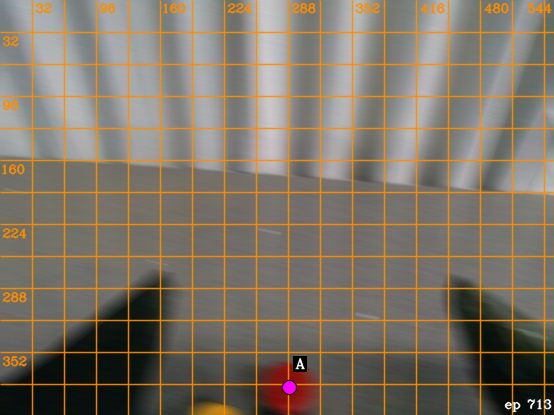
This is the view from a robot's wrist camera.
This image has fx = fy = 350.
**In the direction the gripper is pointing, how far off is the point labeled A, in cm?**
7.3

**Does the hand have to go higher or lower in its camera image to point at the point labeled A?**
down

